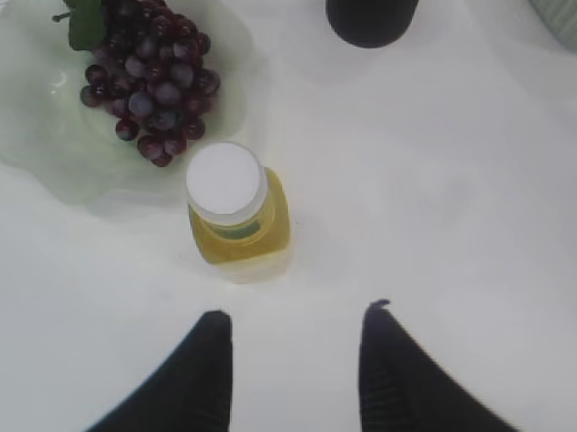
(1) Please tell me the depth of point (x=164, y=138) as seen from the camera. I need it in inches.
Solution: 17.3 inches.
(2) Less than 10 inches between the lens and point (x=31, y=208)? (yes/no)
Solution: No.
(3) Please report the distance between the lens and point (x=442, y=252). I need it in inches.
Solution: 18.3 inches.
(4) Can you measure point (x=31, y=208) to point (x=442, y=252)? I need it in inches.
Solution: 13.8 inches.
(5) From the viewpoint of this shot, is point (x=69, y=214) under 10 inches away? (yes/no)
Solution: No.
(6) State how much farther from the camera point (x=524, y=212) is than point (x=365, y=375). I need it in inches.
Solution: 14.2 inches.
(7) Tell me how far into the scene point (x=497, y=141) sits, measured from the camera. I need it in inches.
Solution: 19.1 inches.
